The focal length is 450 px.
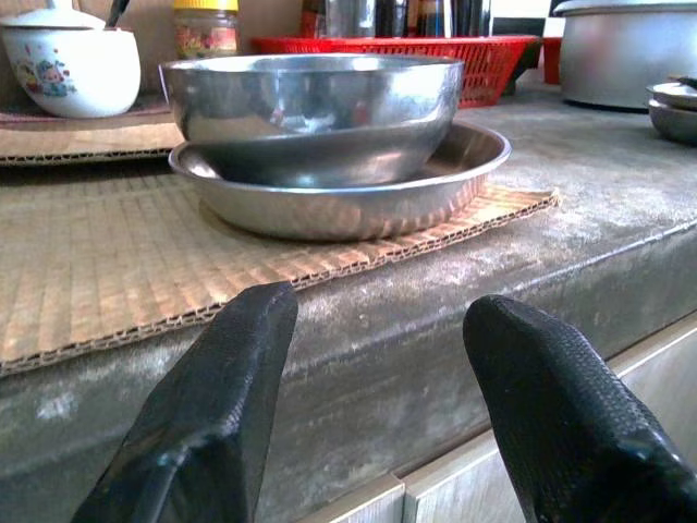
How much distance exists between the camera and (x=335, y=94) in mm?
167

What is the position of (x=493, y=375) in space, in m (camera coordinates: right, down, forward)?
(0.029, 0.023, 0.089)

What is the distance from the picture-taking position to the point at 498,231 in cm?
21.6

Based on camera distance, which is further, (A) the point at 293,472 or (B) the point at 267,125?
(B) the point at 267,125

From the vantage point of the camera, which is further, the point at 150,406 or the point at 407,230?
the point at 407,230

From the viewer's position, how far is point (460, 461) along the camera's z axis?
207 mm

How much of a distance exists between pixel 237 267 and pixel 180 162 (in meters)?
0.062

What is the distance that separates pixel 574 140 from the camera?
405mm

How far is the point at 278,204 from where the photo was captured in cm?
16.5

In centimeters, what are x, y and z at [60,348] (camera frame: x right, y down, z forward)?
(-7.9, 2.4, 12.1)

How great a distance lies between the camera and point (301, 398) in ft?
0.454

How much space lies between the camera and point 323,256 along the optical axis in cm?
17.1

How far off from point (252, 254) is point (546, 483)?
5.42 inches

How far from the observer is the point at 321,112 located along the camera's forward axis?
0.171 meters

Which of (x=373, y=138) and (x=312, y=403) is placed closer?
(x=312, y=403)

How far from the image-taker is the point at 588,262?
0.639 ft

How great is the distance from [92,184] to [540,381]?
10.69 inches

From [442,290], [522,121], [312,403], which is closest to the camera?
[312,403]

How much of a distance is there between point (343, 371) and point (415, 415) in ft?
0.161

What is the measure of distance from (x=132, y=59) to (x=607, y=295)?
1.616 ft

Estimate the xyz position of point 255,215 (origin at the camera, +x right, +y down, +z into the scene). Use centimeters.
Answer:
(-3.7, -1.9, 17.7)

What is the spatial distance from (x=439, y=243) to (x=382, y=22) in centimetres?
41.9

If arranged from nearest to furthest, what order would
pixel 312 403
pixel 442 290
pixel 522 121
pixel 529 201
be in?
pixel 312 403 → pixel 442 290 → pixel 529 201 → pixel 522 121
